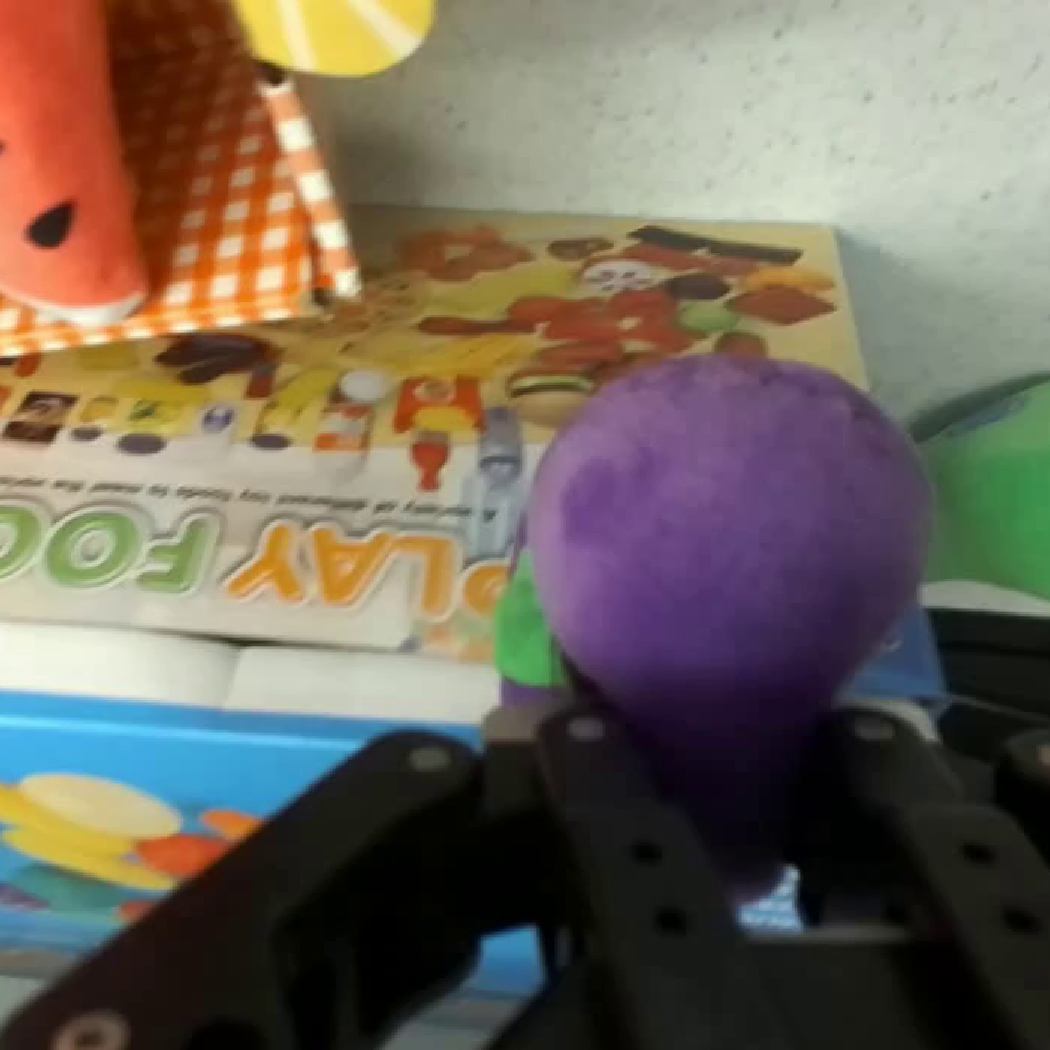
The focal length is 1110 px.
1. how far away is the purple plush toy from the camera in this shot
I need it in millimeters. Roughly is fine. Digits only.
118
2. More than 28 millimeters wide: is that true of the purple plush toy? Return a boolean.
True
